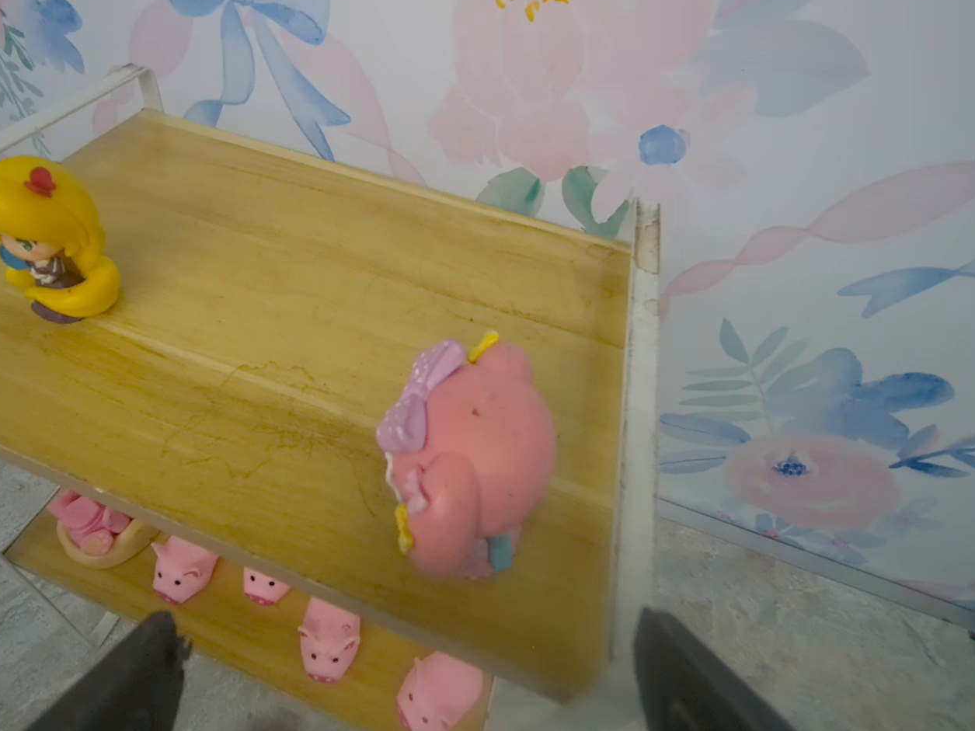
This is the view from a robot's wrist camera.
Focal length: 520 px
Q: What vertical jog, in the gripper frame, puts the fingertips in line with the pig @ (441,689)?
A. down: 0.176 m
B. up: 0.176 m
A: A
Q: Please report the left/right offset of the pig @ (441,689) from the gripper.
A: Right: 0.012 m
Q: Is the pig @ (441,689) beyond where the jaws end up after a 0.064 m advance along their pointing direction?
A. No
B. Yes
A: B
